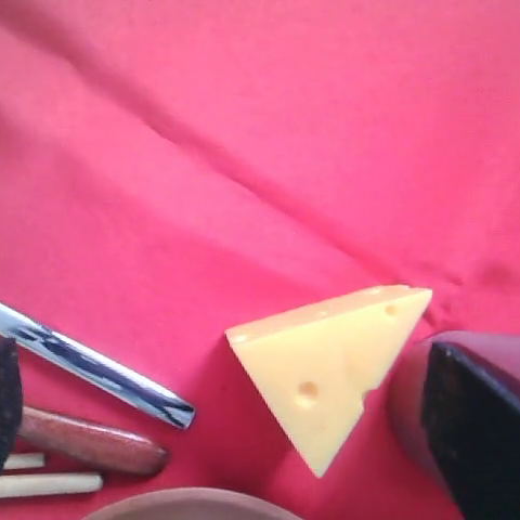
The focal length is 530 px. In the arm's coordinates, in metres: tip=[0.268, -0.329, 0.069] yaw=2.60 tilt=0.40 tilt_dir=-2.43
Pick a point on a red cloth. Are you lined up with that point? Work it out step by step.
Red cloth: at (155, 176)
Going straight down, the gripper lands at: (198, 325)
Error right in the picture ≈ -0.016 m
Error up in the picture ≈ 0.056 m
Picture right, in the arm's axes = (cos(yaw), sin(yaw)) = (cos(2.60), sin(2.60)) = (-0.857, 0.516)
Picture up, in the arm's axes = (-sin(yaw), cos(yaw)) = (-0.516, -0.857)
Move = error right × picture right + error up × picture up = -0.016 × (-0.857, 0.516) + 0.056 × (-0.516, -0.857) = (-0.015, -0.056) m
Goal = tip + move = (0.268, -0.329) + (-0.015, -0.056) = (0.253, -0.385) m
Length of the move = √((-0.015)² + (-0.056)²) = 0.058 m
Lined up (within 0.02 m)? 0.058 ≥ 0.02, so no
